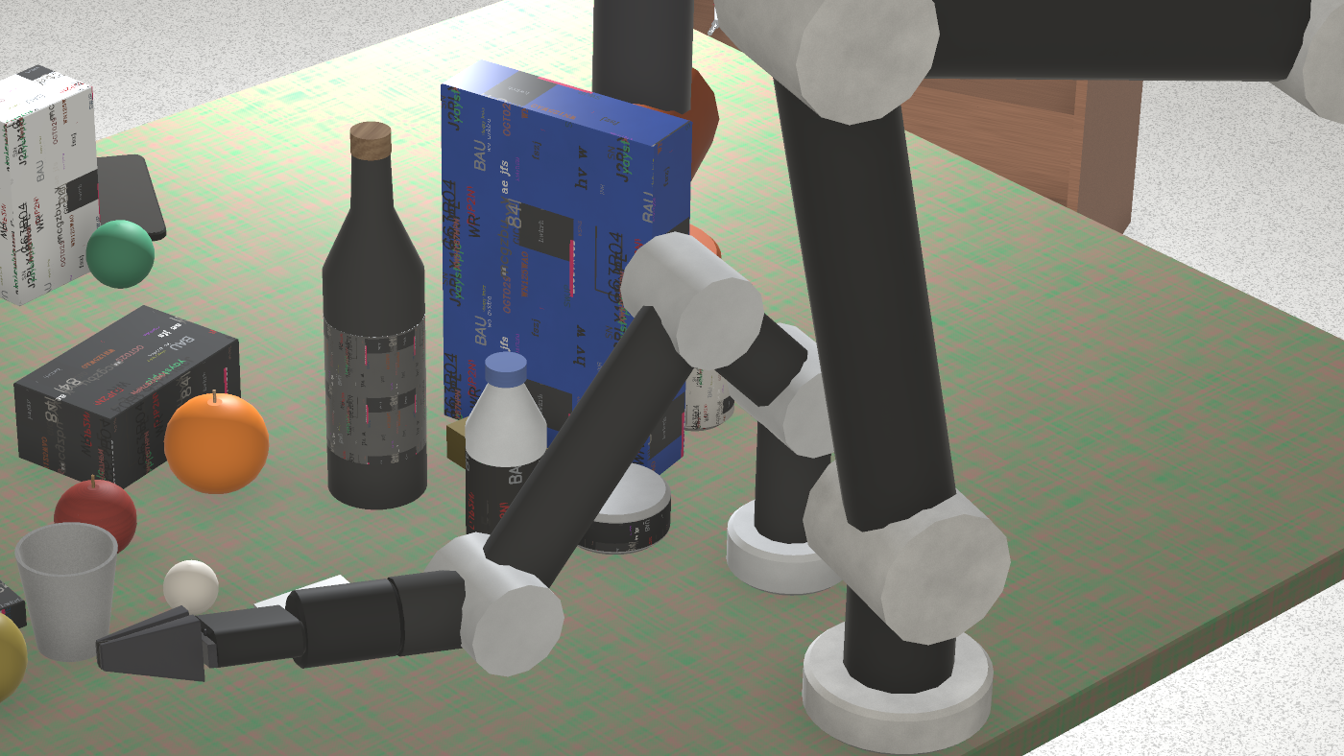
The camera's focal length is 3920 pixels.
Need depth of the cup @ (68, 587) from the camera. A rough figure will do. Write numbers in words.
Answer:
Two hundred seventy-four centimetres
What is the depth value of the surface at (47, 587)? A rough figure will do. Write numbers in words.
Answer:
Two hundred seventy-four centimetres
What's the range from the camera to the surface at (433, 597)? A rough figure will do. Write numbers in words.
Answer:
Two hundred sixty-six centimetres
